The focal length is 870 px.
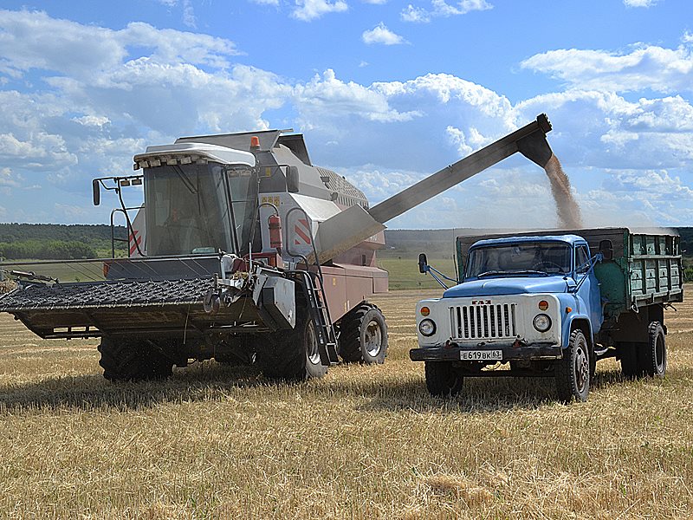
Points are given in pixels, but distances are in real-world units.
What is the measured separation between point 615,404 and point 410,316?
22872 mm

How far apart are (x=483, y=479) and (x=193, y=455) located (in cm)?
242

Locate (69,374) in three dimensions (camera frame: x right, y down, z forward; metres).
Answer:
(-4.44, 1.84, 13.98)

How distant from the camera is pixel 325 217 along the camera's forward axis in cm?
1370

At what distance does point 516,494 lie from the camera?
18.1 feet

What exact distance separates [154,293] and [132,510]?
4.69 meters

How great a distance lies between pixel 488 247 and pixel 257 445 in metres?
4.69

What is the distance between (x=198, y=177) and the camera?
456 inches

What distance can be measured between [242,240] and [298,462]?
18.1ft

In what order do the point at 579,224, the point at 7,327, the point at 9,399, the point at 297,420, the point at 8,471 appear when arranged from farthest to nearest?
the point at 7,327 → the point at 579,224 → the point at 9,399 → the point at 297,420 → the point at 8,471

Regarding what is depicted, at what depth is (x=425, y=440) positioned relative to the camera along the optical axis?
24.0 feet

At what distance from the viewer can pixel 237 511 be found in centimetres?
531

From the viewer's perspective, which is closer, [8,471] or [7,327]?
[8,471]

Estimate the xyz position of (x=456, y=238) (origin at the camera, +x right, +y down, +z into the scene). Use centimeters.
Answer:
(153, -29, 1205)

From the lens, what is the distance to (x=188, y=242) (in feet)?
38.2

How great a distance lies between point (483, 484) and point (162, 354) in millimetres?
7147

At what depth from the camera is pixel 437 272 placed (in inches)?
476

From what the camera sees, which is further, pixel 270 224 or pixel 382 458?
pixel 270 224

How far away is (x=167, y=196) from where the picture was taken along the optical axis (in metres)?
11.7

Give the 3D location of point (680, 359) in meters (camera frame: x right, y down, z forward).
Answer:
(5.56, 1.65, 14.50)

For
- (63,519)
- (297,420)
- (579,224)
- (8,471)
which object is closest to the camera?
(63,519)

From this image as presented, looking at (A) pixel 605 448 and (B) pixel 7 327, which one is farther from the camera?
(B) pixel 7 327

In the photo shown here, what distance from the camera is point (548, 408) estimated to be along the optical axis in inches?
356
